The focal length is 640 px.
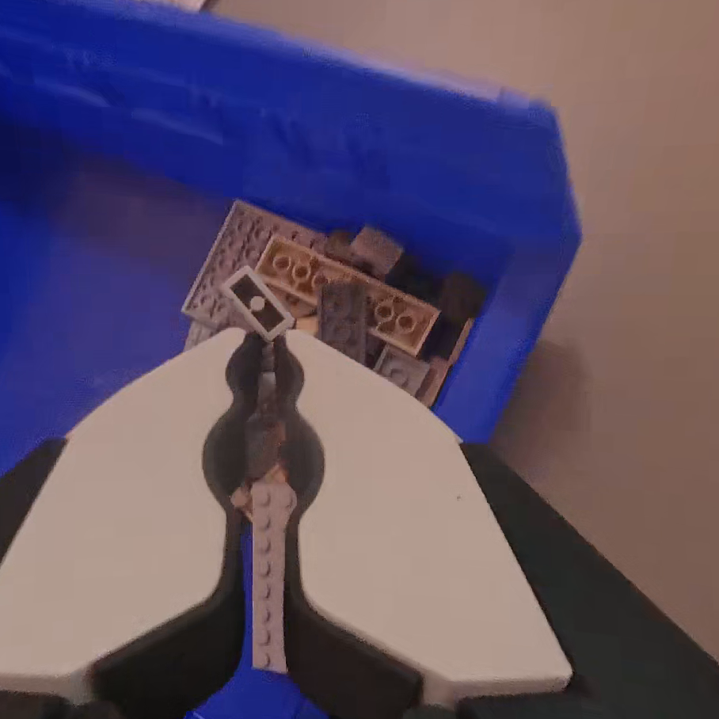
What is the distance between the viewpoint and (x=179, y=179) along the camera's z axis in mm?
251

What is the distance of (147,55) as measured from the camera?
0.166 meters

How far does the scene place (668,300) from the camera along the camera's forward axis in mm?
218

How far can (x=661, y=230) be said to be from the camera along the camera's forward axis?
0.727ft

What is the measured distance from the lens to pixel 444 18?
24.6 centimetres
